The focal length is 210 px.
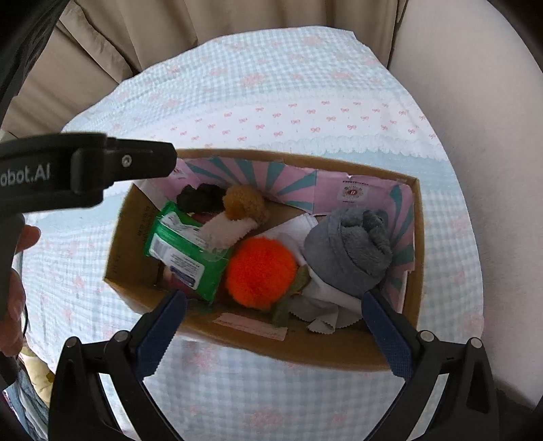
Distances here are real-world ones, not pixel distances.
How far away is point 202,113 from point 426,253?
1.461 feet

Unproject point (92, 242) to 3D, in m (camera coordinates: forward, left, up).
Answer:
(0.311, 0.360, -0.027)

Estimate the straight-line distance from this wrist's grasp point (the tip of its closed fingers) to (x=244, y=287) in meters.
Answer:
0.050

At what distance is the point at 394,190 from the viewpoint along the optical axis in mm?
171

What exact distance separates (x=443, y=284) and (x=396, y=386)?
14.6 cm

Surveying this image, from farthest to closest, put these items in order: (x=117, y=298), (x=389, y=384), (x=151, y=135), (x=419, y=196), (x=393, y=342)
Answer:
1. (x=151, y=135)
2. (x=117, y=298)
3. (x=389, y=384)
4. (x=419, y=196)
5. (x=393, y=342)

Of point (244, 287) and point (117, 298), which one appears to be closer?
point (244, 287)

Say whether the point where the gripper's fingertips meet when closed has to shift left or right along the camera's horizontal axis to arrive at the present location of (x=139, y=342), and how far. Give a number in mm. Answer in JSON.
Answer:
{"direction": "left", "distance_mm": 51}

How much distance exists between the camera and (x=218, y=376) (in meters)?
0.209

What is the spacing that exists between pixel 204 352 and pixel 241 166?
0.740 ft

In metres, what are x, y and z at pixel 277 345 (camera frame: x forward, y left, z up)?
(0.140, -0.005, -0.087)

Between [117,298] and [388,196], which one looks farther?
[117,298]

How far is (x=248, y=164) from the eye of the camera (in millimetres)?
200

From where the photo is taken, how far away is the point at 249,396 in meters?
0.196

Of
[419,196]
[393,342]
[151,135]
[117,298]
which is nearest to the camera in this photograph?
[393,342]

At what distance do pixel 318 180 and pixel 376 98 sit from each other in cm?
28.3

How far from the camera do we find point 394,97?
30.4 cm

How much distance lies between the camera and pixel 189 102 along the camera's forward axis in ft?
1.208

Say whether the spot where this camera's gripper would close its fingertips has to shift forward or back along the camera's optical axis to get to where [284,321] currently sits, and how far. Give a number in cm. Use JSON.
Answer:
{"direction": "forward", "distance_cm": 5.2}

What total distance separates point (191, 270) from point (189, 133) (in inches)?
10.83

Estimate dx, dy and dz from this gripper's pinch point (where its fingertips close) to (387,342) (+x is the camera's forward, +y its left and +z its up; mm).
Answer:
(-57, -51, -14)

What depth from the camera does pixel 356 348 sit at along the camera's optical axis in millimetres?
142

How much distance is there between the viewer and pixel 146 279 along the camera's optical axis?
0.237 metres

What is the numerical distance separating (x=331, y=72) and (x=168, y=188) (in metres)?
0.393

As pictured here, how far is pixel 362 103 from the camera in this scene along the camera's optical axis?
1.002ft

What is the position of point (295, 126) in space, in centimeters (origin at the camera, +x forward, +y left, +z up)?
(30.6, -3.9, 16.5)

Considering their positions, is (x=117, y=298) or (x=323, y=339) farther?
(x=117, y=298)
